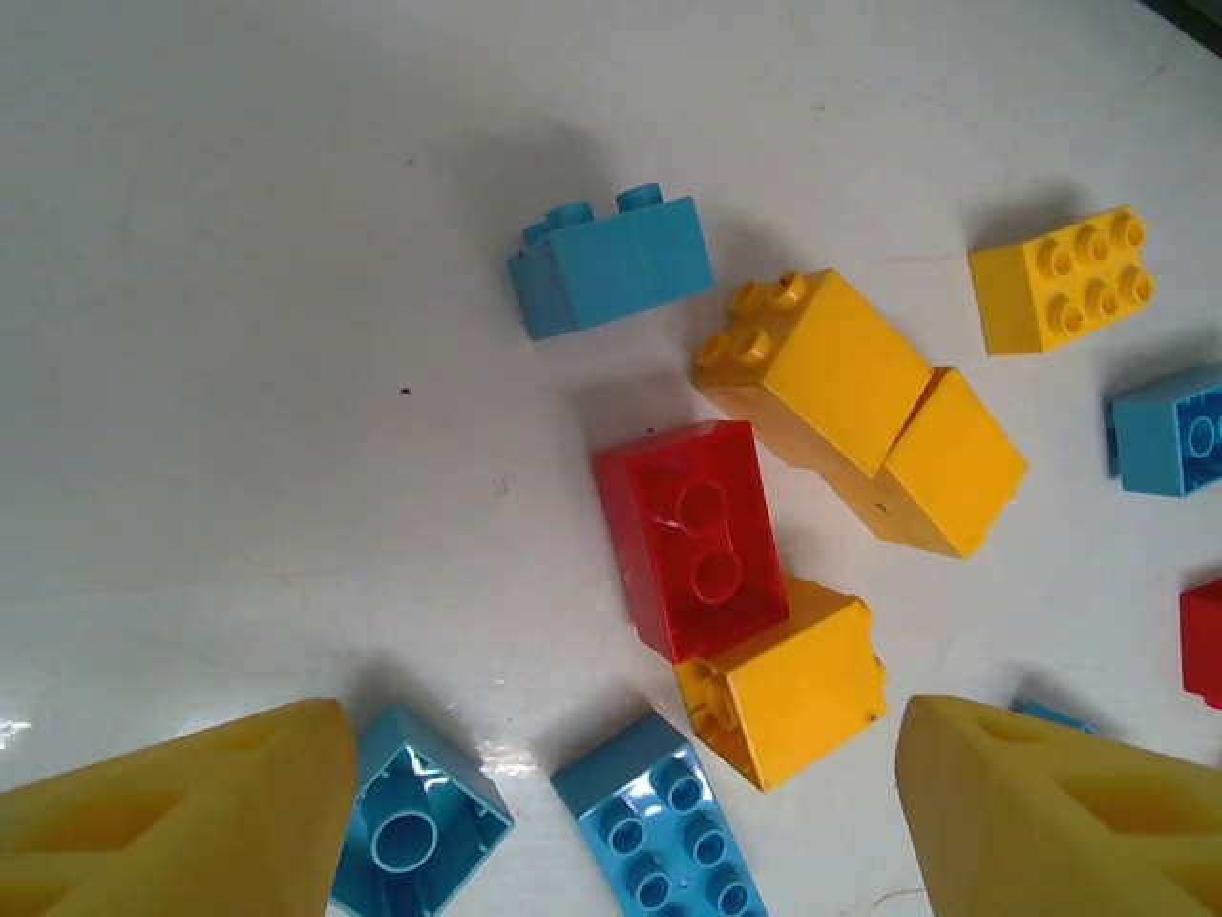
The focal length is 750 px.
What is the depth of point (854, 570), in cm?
21.4
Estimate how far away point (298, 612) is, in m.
0.157
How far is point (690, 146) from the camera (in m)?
0.184
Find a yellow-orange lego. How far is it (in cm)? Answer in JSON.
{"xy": [774, 702], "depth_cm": 16.8}
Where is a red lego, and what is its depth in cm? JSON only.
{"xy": [680, 488], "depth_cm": 16.5}
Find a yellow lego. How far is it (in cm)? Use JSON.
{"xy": [1054, 287], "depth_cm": 21.1}
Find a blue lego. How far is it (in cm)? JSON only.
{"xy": [638, 797], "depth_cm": 17.0}
